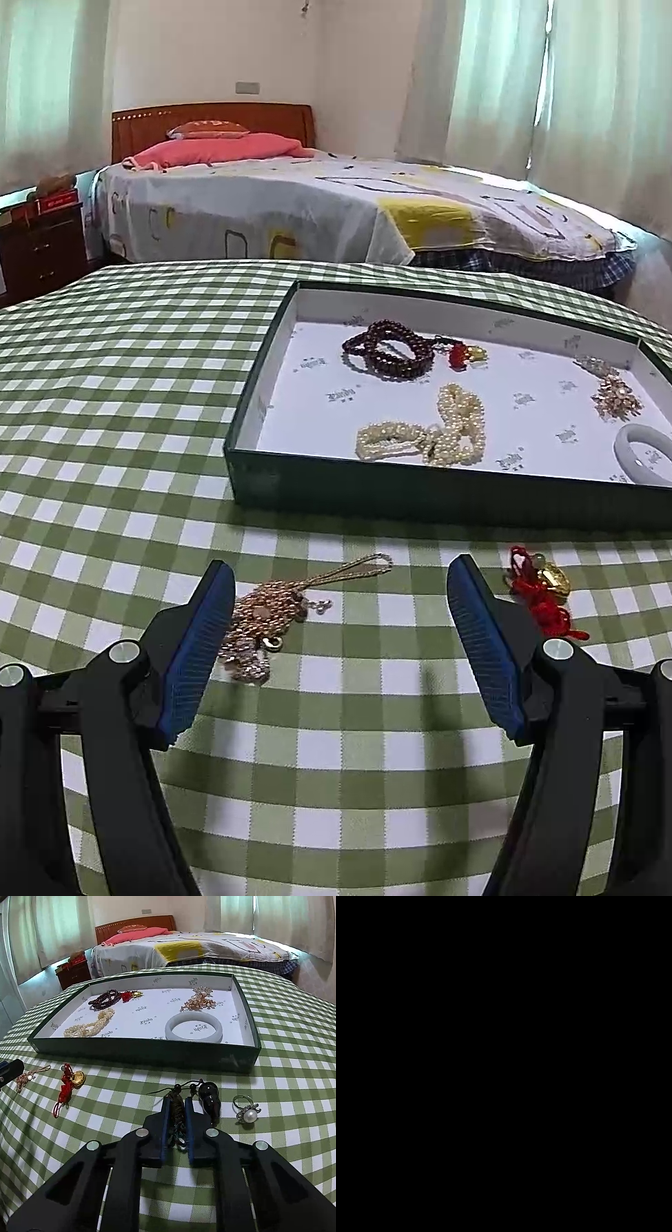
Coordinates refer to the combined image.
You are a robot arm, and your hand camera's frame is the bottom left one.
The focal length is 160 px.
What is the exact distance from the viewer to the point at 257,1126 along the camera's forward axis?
108 mm

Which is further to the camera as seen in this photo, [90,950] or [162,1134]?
[90,950]

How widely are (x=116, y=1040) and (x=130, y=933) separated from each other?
90.41 inches

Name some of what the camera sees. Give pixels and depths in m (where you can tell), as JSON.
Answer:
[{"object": "pearl strand", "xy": [89, 1028]}, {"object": "black gourd pendant", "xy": [210, 1099], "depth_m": 0.119}, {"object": "pearl ring", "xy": [247, 1113]}, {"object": "green tray", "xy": [152, 1054], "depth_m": 0.150}, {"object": "gold brooch", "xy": [198, 999], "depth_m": 0.238}, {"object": "white bangle", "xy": [194, 1028]}]

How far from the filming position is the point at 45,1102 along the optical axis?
0.15 metres

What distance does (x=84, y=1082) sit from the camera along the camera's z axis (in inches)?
6.30

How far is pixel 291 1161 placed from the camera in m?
0.08

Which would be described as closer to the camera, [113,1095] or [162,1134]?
[162,1134]

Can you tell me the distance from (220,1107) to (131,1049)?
3.80 inches

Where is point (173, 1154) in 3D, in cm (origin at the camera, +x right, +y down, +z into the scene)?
(0.4, 6.7, 10.5)

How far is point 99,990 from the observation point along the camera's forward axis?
1.083 feet

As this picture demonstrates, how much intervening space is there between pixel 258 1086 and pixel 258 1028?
0.317 ft

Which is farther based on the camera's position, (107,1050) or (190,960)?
(190,960)

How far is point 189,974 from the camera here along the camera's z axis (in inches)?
10.70

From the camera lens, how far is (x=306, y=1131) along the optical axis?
0.09m

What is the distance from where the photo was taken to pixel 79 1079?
159 mm

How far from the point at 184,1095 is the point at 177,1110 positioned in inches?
0.94

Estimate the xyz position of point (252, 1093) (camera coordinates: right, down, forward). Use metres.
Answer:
(0.076, 0.027, 0.129)
